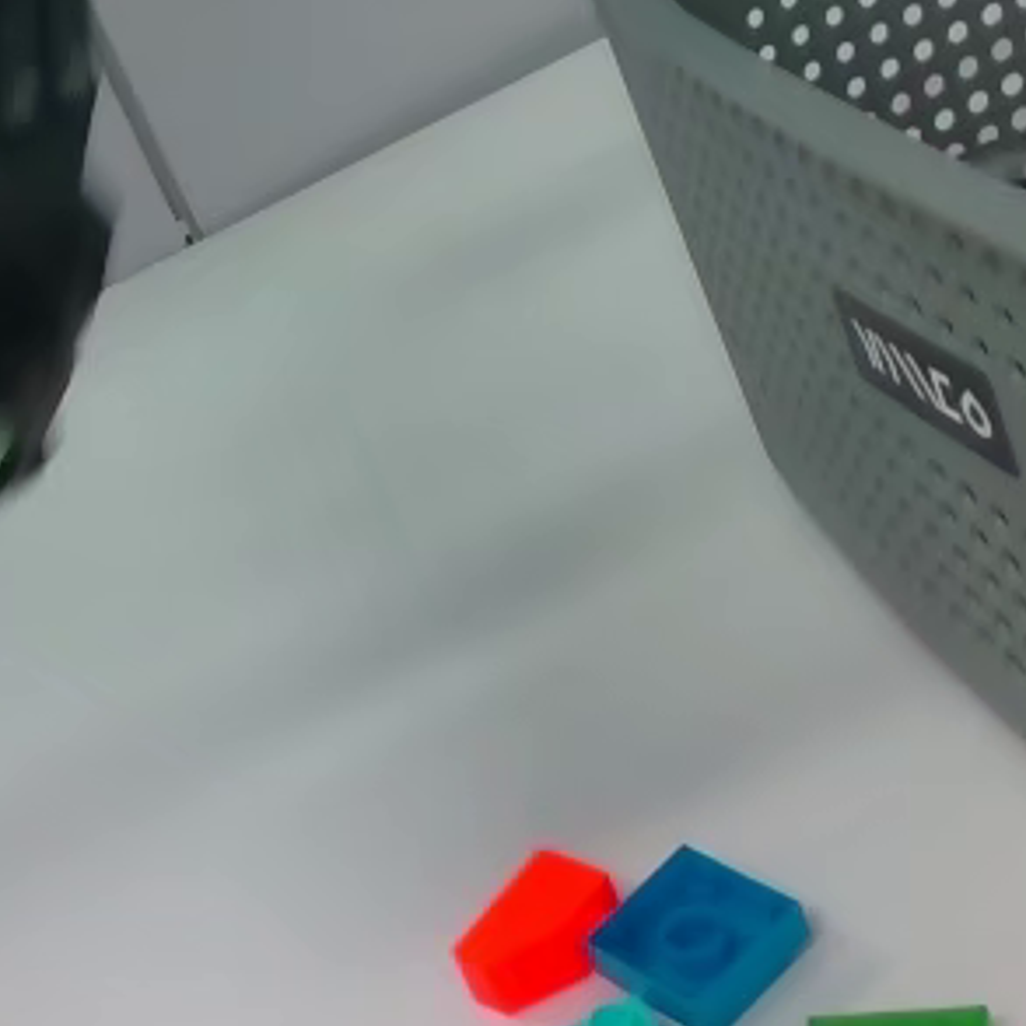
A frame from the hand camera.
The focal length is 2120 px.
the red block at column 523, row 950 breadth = 2 cm
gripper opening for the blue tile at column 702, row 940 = 3 cm
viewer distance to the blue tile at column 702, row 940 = 42 cm
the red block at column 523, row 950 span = 4 cm
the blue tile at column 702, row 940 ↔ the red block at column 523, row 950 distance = 4 cm
